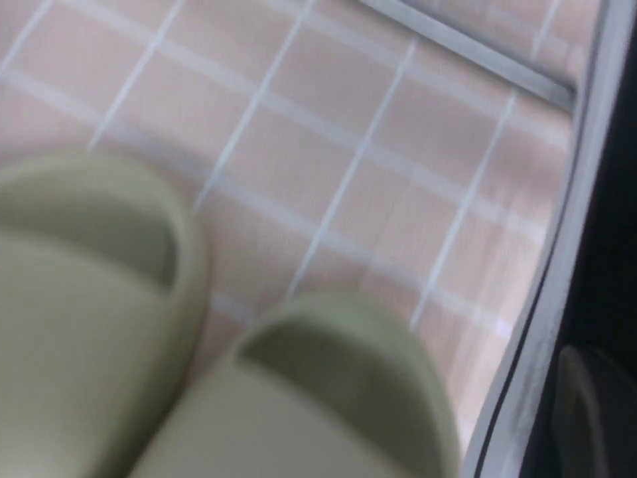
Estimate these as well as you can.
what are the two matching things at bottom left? look like a pair of slippers, pale olive
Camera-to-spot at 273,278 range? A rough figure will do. 250 mm
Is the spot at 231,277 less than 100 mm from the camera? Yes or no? No
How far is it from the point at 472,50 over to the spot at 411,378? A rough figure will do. 157 mm
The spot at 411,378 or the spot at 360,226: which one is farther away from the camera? The spot at 360,226
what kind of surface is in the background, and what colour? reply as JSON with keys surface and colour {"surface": "tiles with pale grid lines", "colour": "pinkish beige"}
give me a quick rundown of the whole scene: Two pale olive, slipper-like items sit at the lower left over pinkish tiles with light grout lines. A dark object with a grey edge runs down the right side, and a thin grey bar crosses the top right. The image is fairly blurry.
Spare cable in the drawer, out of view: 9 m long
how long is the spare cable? 9 m
